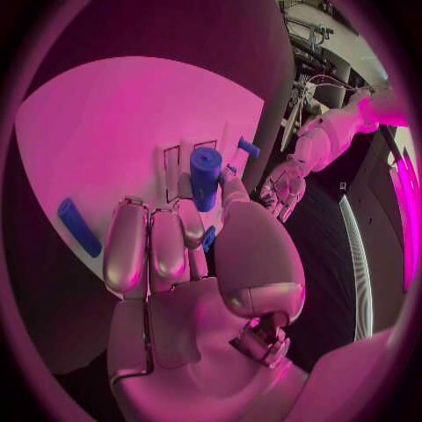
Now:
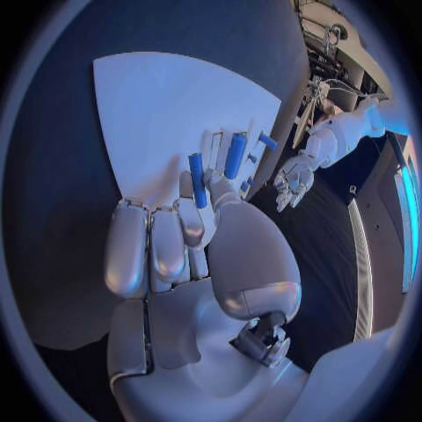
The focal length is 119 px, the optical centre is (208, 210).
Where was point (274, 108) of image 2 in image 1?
[258, 110]
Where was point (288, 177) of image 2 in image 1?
[277, 186]
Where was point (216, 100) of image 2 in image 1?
[169, 106]
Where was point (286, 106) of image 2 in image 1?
[270, 108]
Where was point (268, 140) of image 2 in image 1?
[251, 147]
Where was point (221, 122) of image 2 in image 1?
[180, 133]
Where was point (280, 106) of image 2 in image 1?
[264, 107]
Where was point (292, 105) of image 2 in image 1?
[277, 107]
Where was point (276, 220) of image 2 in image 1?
hidden
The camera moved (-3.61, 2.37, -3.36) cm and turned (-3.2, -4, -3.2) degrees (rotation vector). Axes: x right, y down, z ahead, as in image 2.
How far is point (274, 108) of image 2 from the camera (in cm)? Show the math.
Same point in image 1: (258, 110)
Lens distortion: too large to triangulate
Depth ≈ 23.9 cm
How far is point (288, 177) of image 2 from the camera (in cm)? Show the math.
Same point in image 1: (277, 186)
Lens distortion: too large to triangulate
Depth ≈ 32.1 cm
